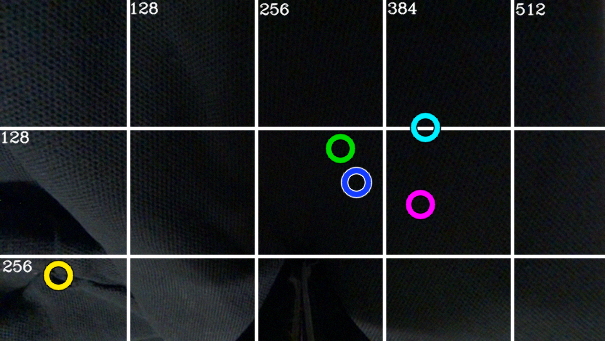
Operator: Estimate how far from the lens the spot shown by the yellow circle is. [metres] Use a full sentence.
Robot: From the viewpoint of this photo, the spot shown by the yellow circle is 0.105 metres away.
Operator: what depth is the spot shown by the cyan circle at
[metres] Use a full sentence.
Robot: The range from the camera to the spot shown by the cyan circle is 0.081 metres.
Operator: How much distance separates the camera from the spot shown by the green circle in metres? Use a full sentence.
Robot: Measured from the camera, the spot shown by the green circle is 0.084 metres away.
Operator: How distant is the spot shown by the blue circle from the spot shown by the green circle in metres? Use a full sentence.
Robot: The distance of the spot shown by the green circle from the spot shown by the blue circle is about 0.011 metres.
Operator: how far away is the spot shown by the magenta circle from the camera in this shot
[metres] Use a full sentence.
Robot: The scene depth at the spot shown by the magenta circle is 0.087 metres.
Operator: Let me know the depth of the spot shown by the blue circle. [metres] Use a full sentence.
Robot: The spot shown by the blue circle has a depth from the camera of 0.087 metres.
